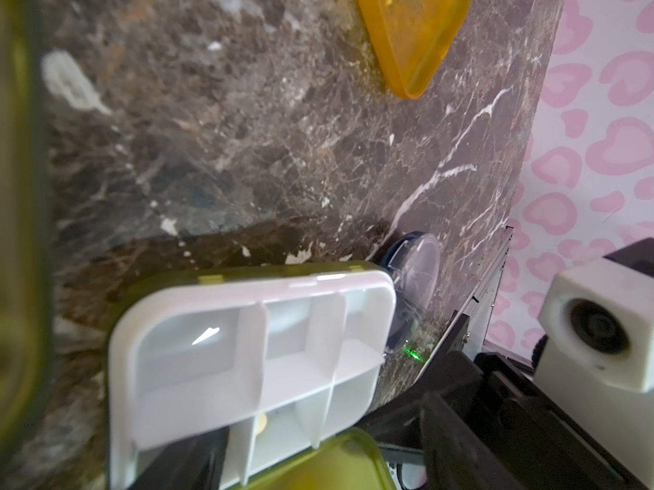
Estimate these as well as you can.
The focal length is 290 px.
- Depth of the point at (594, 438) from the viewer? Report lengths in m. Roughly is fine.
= 0.13
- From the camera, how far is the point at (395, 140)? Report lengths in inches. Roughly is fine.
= 6
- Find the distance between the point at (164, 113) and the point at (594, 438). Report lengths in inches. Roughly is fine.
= 8
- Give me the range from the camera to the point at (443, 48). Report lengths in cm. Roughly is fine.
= 14
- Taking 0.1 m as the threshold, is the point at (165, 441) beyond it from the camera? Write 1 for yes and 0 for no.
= 0
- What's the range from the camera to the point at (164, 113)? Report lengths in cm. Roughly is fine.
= 7
